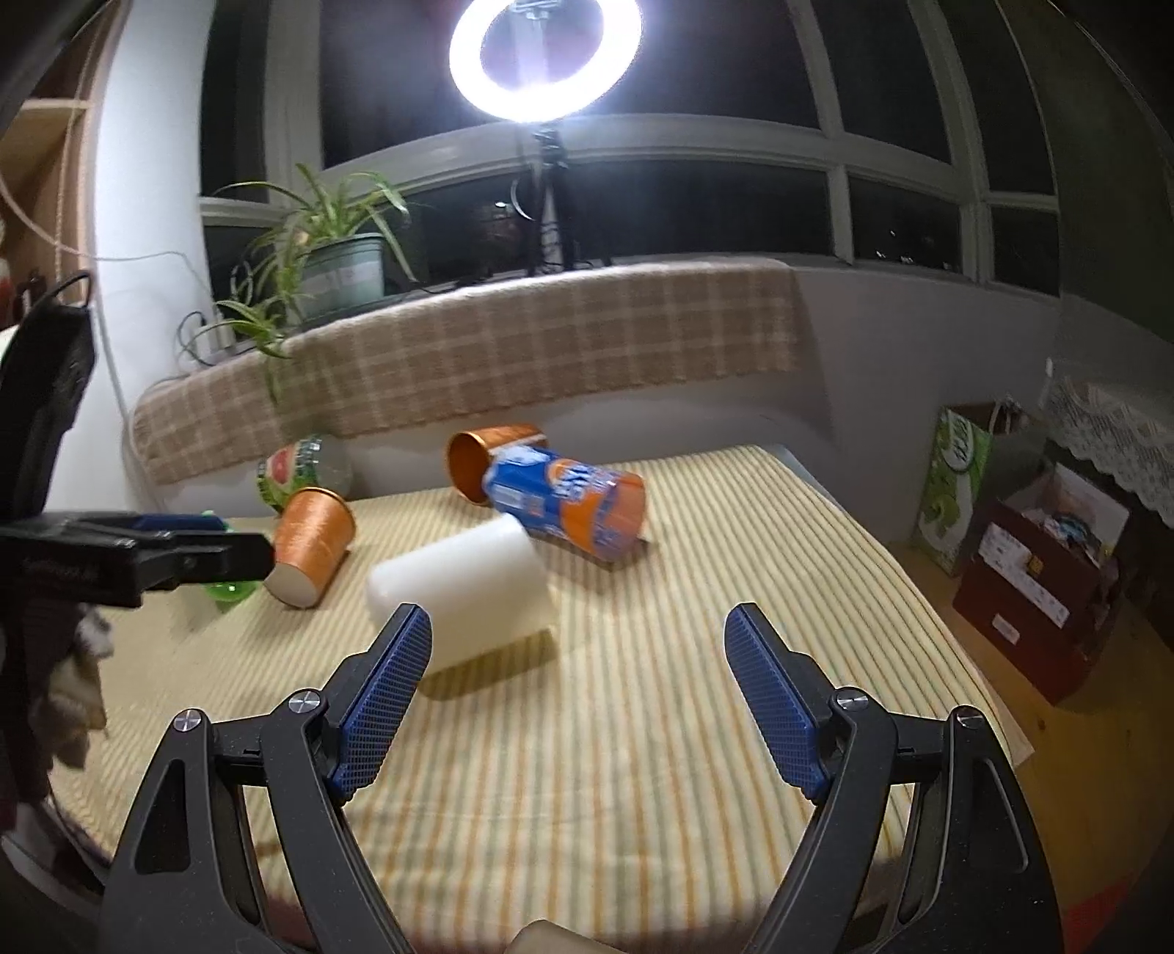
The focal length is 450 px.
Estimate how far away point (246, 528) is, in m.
0.435
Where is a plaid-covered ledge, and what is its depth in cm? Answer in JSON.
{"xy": [519, 343], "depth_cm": 43.9}
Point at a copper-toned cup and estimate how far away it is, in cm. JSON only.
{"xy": [470, 448], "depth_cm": 42.1}
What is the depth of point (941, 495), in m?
0.529
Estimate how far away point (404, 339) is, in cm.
42.5
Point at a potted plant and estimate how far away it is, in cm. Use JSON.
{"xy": [323, 266], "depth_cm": 47.6}
